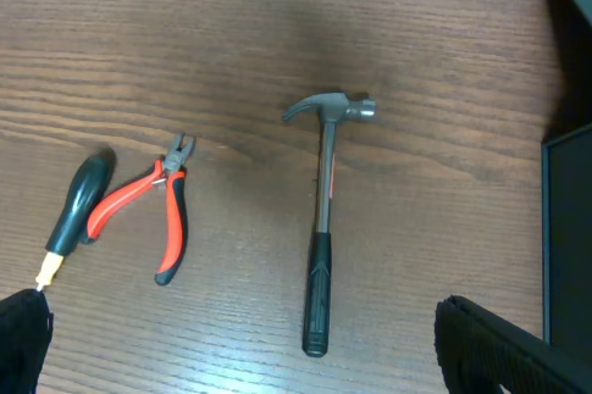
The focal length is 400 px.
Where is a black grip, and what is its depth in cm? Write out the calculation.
Pixel: (319, 278)
Opposite edges: (314, 356), (320, 233)
Size in pixels = √((320 − 314)² + (356 − 233)²) = 123 px
Physical size ≈ 8.1 cm
Distance = focal length × physical size / size in pixels = 400 × 8.1 / 123 = 26.3 cm
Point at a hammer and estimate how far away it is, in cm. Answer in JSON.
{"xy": [337, 109], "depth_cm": 29.0}
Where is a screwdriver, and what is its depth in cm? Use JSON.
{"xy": [88, 187], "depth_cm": 28.6}
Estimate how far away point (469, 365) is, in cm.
8.2
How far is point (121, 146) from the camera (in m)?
0.309
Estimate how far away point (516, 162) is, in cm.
28.3
